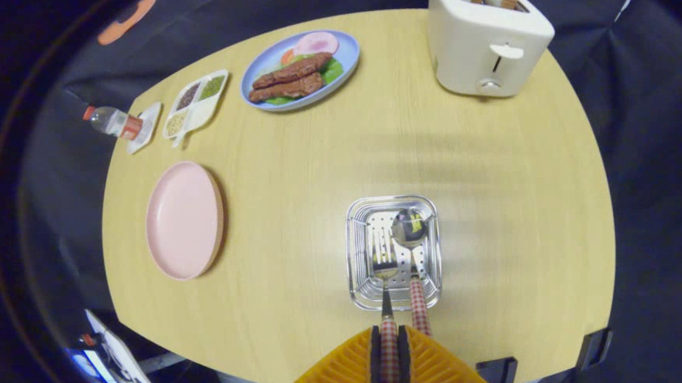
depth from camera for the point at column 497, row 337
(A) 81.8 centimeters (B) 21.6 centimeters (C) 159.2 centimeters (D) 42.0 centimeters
B
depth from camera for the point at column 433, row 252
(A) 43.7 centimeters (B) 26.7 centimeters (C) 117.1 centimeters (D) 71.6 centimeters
B
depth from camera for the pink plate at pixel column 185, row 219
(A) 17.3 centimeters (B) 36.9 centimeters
B
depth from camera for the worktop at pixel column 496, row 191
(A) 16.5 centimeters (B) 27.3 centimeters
B
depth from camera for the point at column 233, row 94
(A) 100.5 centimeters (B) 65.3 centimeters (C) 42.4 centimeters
C
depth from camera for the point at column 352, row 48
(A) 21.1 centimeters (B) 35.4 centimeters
B
